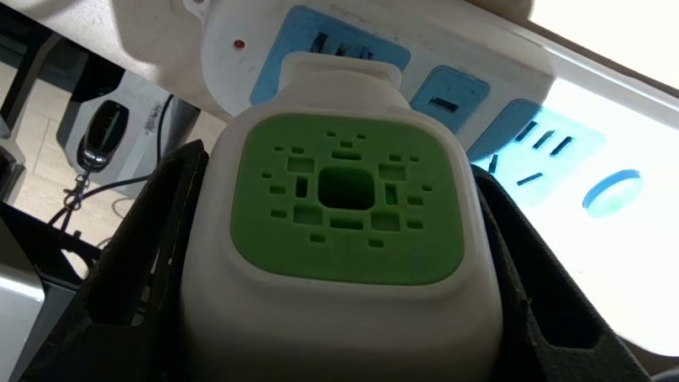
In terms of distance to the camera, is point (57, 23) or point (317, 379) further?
point (57, 23)

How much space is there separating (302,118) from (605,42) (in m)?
0.126

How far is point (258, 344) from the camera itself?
77 mm

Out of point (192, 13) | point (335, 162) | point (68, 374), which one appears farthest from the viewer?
point (192, 13)

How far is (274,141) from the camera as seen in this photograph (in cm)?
9.5

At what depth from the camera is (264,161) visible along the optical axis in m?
0.092

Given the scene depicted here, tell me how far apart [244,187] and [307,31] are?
0.249 ft

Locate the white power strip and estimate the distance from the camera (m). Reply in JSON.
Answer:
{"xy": [581, 120], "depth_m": 0.174}

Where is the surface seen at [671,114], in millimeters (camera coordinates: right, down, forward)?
(103, -24, 185)

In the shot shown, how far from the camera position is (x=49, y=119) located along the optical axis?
2.938ft

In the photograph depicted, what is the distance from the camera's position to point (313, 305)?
0.079m

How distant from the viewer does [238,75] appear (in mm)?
158

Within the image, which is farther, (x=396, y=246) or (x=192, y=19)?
(x=192, y=19)

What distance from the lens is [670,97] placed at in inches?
7.61

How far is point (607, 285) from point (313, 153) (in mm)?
219

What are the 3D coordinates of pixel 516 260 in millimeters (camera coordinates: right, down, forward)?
(30, 12, 100)

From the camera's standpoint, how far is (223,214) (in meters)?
0.085

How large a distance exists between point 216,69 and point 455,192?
0.091m
